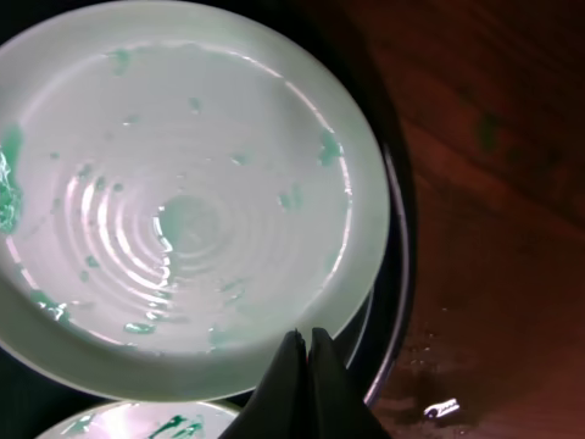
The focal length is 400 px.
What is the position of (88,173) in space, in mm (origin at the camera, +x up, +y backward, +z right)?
(20, -172, -88)

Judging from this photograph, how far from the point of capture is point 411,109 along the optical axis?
0.653 feet

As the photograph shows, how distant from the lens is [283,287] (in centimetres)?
21.0

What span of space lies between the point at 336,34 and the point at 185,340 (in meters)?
0.172

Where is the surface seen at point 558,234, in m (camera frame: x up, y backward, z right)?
(-0.010, -0.248, 0.171)

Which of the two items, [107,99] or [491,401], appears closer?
[107,99]

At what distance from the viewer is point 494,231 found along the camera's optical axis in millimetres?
238

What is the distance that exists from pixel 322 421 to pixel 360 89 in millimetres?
165

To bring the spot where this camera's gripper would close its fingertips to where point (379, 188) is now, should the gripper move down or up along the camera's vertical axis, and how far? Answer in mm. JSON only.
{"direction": "up", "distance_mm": 49}

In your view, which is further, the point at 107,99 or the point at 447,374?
the point at 447,374

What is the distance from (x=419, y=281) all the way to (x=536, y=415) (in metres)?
0.187

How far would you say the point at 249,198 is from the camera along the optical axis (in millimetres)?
189

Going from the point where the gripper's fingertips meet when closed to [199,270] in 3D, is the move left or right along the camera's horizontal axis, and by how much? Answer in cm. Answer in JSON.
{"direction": "left", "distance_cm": 4.8}

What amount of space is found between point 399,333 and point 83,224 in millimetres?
176

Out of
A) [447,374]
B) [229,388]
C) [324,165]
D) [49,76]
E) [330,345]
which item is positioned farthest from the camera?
[447,374]

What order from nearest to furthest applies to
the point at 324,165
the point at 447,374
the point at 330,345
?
1. the point at 330,345
2. the point at 324,165
3. the point at 447,374

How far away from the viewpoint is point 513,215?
236mm

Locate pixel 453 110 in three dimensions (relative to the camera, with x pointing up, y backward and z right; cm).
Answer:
(5.7, -20.4, 8.4)

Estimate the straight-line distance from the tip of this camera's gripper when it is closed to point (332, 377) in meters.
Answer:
0.027

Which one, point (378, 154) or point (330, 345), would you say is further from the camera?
point (378, 154)

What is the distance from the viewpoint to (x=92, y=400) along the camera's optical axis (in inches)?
8.77

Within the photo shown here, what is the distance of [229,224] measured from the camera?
19.2cm

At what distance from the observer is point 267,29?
0.511ft

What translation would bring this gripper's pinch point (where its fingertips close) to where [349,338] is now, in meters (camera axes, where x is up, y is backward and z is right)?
(-0.038, -0.147, 0.033)

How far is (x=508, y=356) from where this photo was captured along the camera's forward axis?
0.282m

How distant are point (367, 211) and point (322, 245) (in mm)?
29
